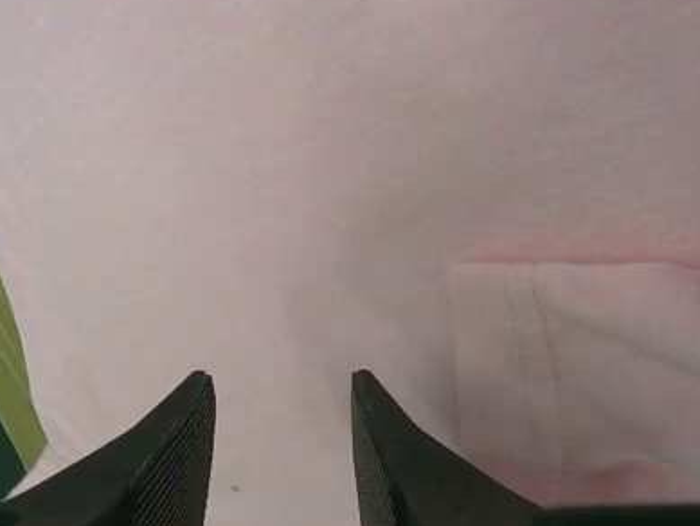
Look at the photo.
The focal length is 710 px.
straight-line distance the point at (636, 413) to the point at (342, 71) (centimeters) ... 9.8
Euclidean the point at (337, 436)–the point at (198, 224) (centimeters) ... 7.1
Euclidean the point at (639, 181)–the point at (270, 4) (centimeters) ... 9.1
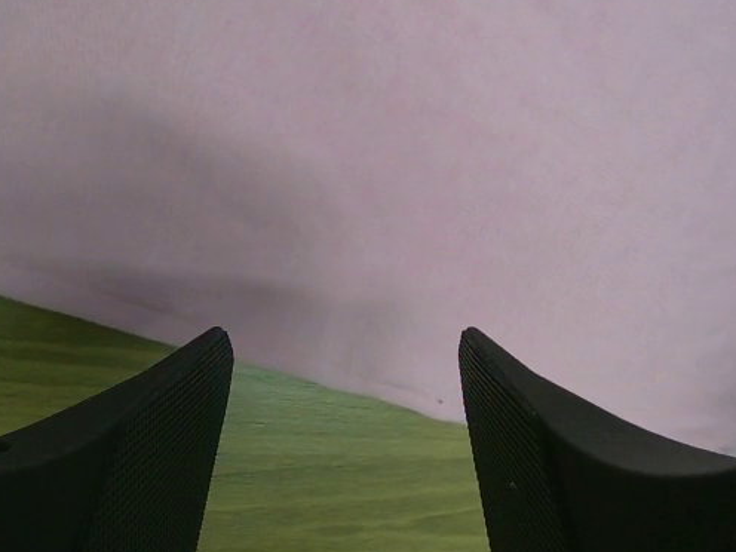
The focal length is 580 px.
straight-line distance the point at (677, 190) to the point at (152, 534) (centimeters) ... 26.1
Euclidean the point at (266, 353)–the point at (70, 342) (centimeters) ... 5.6
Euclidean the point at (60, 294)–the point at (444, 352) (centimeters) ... 13.2
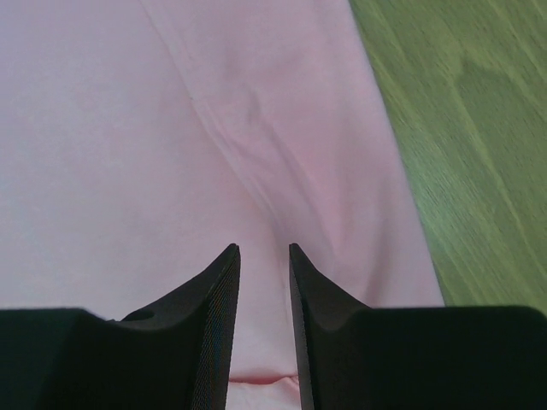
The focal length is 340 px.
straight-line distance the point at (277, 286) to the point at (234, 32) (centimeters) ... 14.3
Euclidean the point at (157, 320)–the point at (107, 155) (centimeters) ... 15.5
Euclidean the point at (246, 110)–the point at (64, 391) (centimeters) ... 16.1
